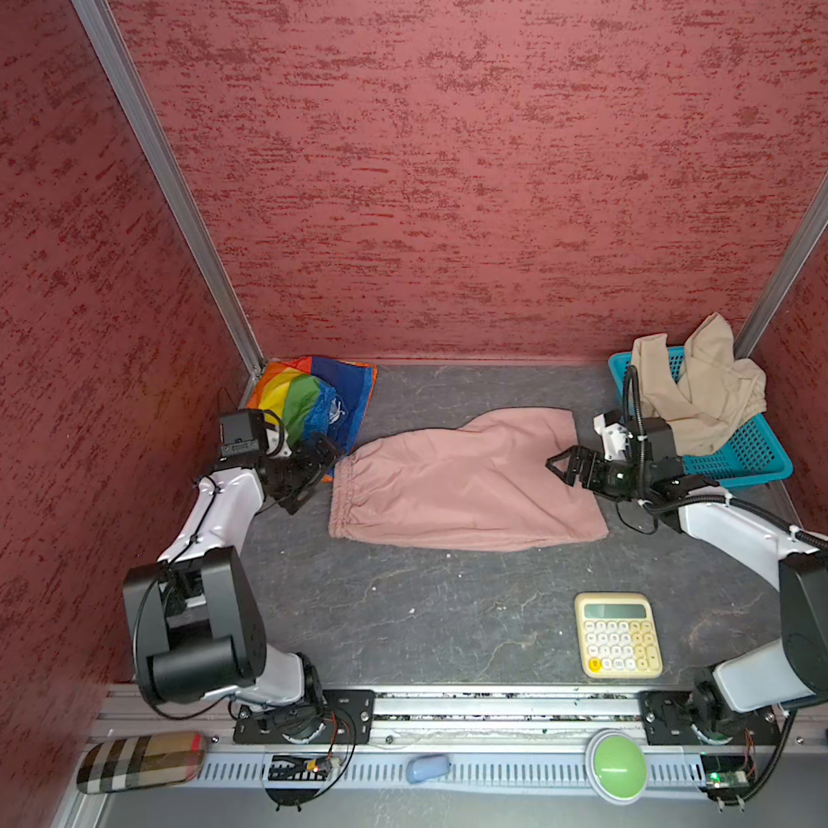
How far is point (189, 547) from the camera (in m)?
0.474
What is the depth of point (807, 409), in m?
1.022
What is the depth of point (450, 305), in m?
1.148
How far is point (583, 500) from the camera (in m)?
0.988
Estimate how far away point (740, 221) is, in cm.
99.3
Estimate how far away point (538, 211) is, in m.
0.966
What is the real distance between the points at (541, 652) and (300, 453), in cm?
51.0
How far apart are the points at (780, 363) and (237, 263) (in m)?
1.211
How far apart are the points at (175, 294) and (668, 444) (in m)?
0.922
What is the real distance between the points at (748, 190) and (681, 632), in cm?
81.8
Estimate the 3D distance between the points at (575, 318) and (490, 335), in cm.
20.6
